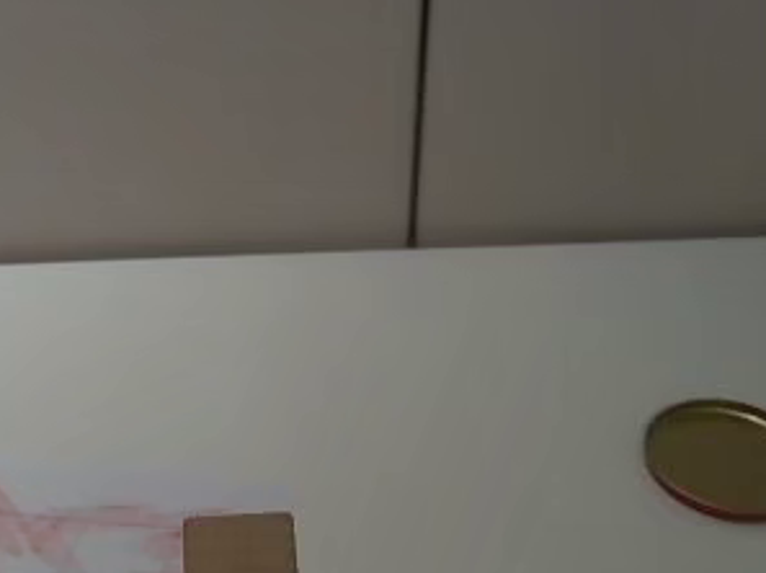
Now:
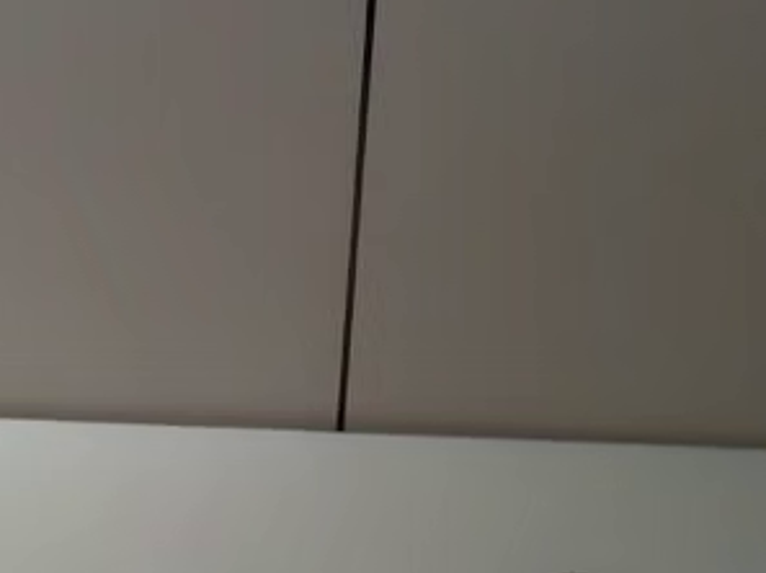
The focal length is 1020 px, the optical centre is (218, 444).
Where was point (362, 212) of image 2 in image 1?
out of view
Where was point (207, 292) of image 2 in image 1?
[255, 98]
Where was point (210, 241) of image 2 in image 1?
[255, 35]
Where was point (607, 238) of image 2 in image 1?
out of view
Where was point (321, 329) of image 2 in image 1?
[389, 131]
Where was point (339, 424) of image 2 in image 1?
[411, 238]
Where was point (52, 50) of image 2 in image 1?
out of view
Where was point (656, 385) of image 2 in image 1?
out of view
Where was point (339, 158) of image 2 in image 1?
out of view
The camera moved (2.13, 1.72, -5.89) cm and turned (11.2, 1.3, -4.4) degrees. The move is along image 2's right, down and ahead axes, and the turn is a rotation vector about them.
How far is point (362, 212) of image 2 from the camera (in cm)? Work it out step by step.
In image 1: out of view, so can't triangulate
Depth by eye: about 52.7 cm
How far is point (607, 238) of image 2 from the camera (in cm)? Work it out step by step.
In image 1: out of view, so can't triangulate
Depth by eye: about 52.4 cm
